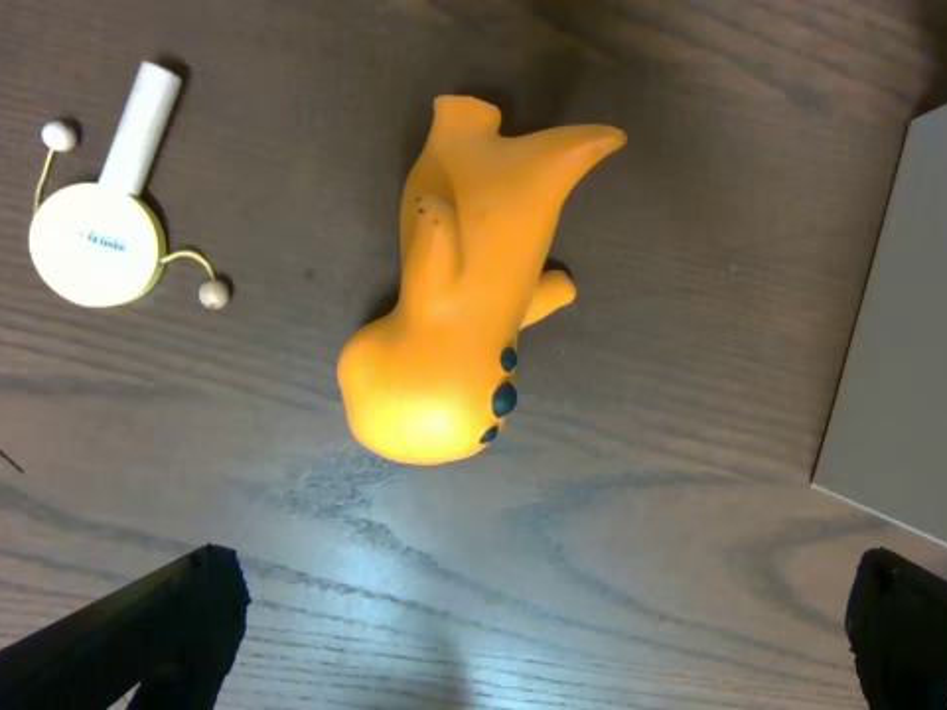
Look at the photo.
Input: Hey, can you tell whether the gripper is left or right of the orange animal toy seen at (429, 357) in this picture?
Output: Right.
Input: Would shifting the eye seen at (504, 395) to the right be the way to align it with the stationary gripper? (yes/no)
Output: Yes.
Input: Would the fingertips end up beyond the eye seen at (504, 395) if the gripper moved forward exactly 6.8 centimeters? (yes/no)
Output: No.
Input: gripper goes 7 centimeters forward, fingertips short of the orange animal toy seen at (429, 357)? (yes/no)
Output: Yes.
